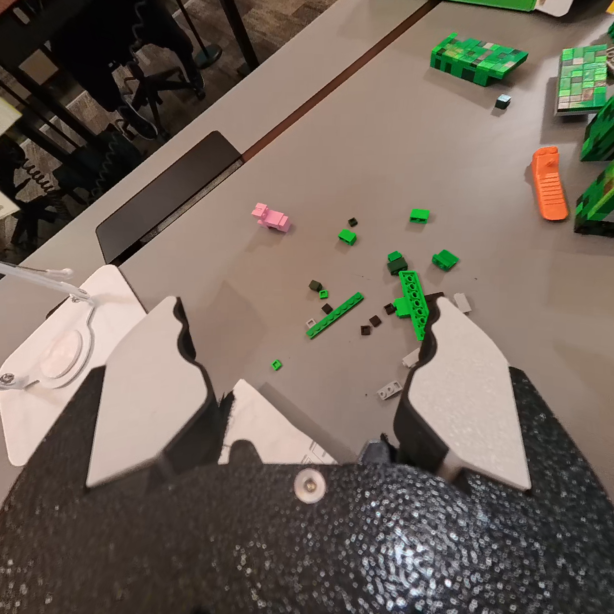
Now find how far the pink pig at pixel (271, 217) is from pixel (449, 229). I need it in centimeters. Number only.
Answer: 18.4
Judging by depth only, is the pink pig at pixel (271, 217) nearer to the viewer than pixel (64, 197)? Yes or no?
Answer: yes
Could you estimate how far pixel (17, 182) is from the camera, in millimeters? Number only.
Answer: 2010
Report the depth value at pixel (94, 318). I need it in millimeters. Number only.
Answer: 341
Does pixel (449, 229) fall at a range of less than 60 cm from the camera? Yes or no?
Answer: yes
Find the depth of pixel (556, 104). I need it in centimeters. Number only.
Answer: 23.7
